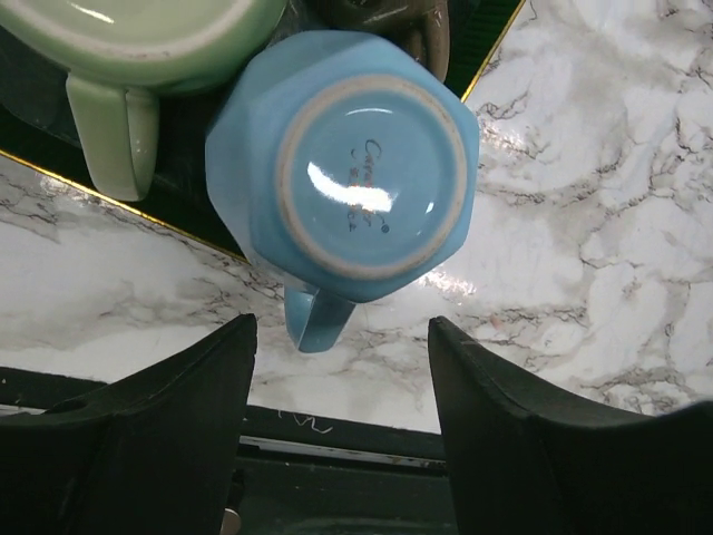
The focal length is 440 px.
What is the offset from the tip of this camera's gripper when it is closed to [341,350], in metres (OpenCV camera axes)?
(-0.004, 0.027, 0.109)

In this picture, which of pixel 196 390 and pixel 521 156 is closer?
pixel 196 390

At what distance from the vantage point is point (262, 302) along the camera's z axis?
234 millimetres

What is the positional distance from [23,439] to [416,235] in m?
0.08

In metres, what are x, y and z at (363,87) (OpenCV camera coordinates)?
(0.001, -0.040, 0.093)

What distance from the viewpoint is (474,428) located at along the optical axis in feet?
0.30

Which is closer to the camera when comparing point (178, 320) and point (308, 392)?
point (178, 320)

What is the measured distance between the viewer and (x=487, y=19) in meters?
0.20

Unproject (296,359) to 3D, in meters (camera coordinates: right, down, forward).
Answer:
(-0.036, 0.050, 0.253)

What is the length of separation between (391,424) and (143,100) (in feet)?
0.79

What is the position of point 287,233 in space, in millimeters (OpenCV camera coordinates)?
(-16, -9, 98)

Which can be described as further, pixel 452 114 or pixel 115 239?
pixel 115 239

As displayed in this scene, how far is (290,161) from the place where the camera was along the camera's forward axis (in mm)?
93

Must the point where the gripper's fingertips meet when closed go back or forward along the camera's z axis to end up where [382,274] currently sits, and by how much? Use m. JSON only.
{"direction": "back", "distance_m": 0.040}

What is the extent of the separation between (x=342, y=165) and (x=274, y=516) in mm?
277

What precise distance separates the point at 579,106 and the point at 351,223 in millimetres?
202

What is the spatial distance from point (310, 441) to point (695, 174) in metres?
0.30

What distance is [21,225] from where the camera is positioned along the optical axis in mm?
190

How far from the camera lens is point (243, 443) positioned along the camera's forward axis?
0.27m

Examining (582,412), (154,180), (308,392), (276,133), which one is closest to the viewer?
(582,412)

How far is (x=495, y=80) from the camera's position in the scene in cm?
22.2

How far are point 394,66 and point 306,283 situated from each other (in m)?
0.05

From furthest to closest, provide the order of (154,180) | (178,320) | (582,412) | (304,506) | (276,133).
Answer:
(304,506) → (178,320) → (154,180) → (276,133) → (582,412)

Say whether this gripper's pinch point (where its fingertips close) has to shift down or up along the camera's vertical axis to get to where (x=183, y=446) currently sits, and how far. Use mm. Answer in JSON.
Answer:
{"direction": "down", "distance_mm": 18}

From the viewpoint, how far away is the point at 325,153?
0.312 feet

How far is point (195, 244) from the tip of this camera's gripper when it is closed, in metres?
0.10

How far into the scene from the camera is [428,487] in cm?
32.0
